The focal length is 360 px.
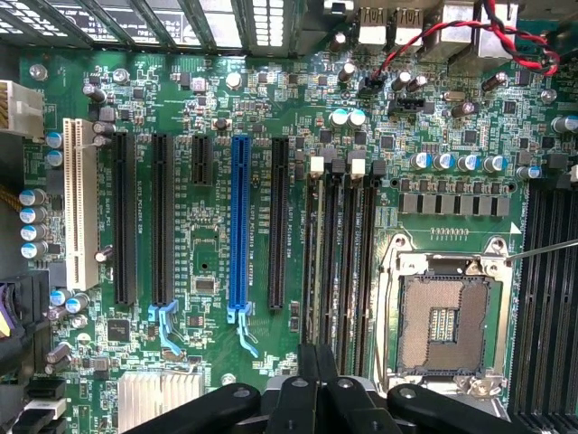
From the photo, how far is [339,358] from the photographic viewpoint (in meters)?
0.203

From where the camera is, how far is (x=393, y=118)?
19.5 centimetres

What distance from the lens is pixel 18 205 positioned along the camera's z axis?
187 millimetres

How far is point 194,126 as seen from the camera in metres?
0.191

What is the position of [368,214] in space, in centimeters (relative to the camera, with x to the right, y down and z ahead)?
(4.4, -0.4, 19.7)

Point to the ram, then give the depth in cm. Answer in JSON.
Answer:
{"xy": [312, 258], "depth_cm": 19.9}

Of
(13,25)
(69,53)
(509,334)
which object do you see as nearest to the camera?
(13,25)

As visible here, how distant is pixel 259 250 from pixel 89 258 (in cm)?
8.9

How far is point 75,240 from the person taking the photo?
0.180 m

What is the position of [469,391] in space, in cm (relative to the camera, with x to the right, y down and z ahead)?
(10.6, 10.0, 20.6)

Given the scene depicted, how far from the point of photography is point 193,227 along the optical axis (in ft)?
0.644

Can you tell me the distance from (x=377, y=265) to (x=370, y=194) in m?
0.040

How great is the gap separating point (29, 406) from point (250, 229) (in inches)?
6.27

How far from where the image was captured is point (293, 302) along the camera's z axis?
0.663ft

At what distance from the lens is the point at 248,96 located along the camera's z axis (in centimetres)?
19.1

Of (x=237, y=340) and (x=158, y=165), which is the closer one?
(x=158, y=165)

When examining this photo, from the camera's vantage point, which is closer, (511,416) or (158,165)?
(158,165)

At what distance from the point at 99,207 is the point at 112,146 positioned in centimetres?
3.5

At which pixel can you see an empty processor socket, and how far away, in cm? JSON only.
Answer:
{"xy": [445, 325], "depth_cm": 20.5}
